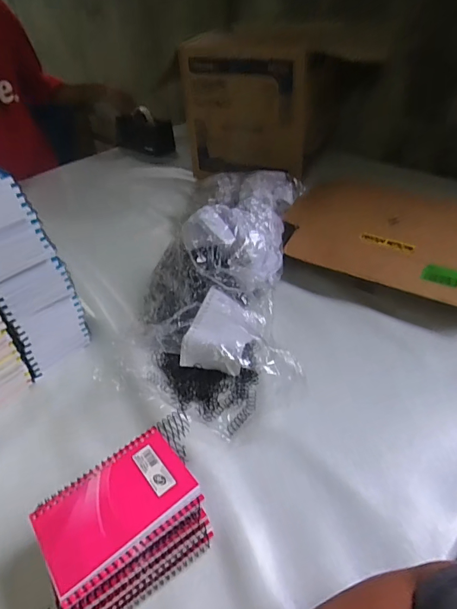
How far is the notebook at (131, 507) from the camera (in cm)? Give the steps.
Endpoints: (51, 583), (197, 481)
Physical span ≈ 15.8 cm
Span in pixels = √((197 − 51)² + (583 − 481)²) = 178 px
Focal length ≈ 400 px
Distance from the camera = focal length × physical span / span in pixels = 400 × 15.8 / 178 = 35.5 cm
